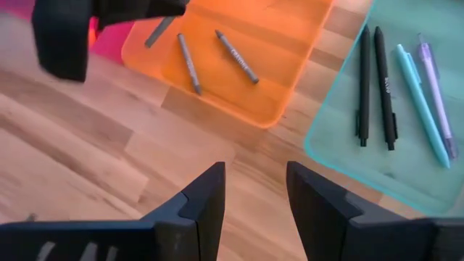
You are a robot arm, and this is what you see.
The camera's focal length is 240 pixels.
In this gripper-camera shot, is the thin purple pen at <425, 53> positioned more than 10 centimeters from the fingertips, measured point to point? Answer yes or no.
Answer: yes
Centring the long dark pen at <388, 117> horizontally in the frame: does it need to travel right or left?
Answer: left
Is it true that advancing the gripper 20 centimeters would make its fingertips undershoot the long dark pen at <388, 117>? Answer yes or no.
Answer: no
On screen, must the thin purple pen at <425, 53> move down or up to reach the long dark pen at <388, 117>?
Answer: down
